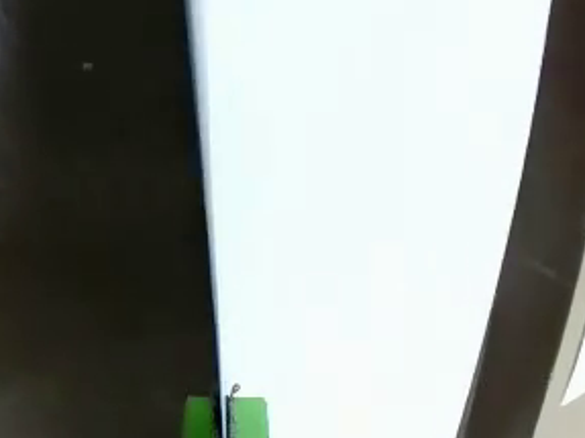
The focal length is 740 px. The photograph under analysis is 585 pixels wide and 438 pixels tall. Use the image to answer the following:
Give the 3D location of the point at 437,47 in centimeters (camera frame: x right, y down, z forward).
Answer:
(4.5, -5.1, 21.7)

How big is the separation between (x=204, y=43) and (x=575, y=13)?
0.473 feet

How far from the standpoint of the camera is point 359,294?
0.781 feet

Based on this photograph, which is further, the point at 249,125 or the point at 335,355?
the point at 335,355

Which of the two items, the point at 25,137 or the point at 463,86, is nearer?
the point at 25,137

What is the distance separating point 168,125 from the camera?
0.176 m

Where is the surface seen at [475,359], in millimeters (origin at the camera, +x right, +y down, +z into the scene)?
(78, 59, 301)

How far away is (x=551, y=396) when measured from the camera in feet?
1.234

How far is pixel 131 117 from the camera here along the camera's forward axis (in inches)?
6.66

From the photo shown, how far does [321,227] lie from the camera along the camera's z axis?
21.6 cm

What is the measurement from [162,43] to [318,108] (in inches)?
1.97

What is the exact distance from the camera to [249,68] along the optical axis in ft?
0.584

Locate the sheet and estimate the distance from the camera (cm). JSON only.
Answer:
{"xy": [371, 88], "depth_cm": 20.7}

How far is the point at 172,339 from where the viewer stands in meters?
0.201

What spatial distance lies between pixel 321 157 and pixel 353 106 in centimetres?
1.7

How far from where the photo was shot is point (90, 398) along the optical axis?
0.192 metres

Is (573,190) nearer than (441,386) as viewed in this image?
Yes
